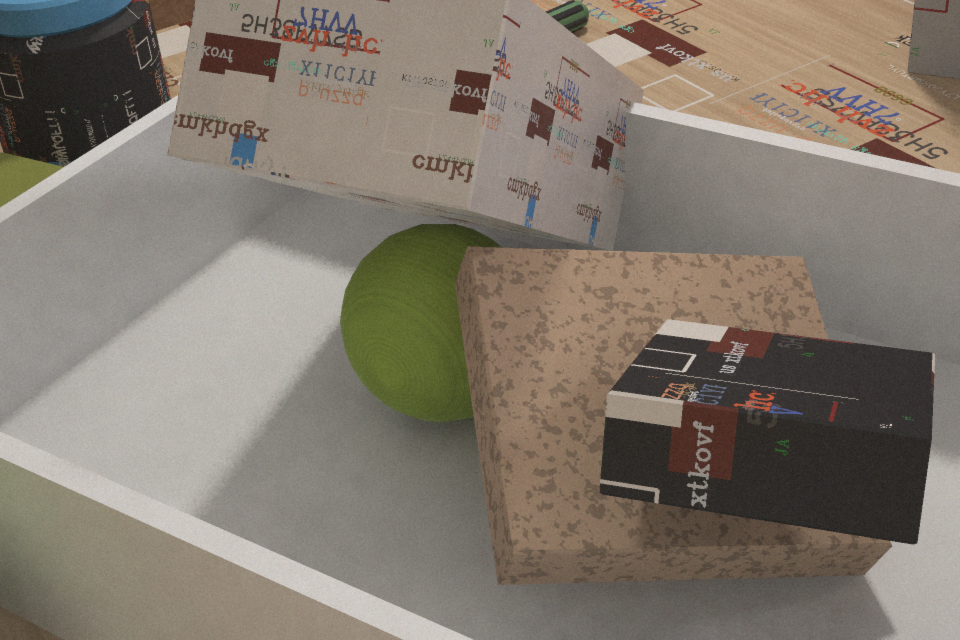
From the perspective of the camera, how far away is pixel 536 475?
16.60 inches

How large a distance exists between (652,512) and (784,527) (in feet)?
0.131

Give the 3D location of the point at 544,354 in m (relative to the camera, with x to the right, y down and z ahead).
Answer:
(0.019, 0.010, 0.447)

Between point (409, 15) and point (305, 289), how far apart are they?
20.4 centimetres

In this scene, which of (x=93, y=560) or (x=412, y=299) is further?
(x=412, y=299)

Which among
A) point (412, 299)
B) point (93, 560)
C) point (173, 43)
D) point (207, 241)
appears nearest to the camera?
point (93, 560)

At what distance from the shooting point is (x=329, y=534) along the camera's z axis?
0.483m

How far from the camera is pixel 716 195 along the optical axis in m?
0.548

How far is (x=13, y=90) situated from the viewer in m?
0.629

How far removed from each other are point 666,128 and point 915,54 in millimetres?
224

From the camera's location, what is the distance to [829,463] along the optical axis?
1.154ft

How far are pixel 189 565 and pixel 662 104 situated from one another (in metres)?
0.399

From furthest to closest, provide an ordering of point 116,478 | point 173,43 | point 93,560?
point 173,43, point 116,478, point 93,560

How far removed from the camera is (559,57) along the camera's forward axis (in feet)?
1.511

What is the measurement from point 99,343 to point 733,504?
0.305m

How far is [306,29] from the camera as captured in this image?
426 millimetres

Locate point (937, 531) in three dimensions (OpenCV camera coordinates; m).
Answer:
(0.143, 0.066, 0.463)

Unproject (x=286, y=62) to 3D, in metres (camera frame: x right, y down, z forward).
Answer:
(-0.056, -0.075, 0.428)

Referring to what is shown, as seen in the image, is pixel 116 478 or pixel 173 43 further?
pixel 173 43

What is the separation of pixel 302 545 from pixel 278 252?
178 millimetres

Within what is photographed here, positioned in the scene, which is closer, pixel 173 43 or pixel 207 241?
pixel 207 241

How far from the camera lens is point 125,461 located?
0.521 meters

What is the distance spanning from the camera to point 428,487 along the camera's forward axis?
1.634 feet
